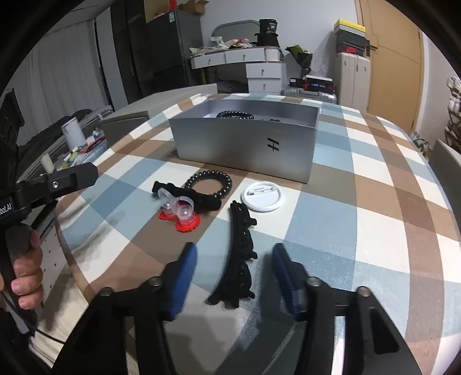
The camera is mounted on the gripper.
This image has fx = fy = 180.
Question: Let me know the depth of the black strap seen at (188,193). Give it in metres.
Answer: 0.160 metres.

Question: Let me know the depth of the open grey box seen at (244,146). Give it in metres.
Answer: 0.188 metres.

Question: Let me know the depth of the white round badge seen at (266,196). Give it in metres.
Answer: 0.172 metres.

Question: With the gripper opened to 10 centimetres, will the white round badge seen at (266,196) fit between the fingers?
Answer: Yep.

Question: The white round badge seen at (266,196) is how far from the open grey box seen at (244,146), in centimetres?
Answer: 6.0 centimetres.

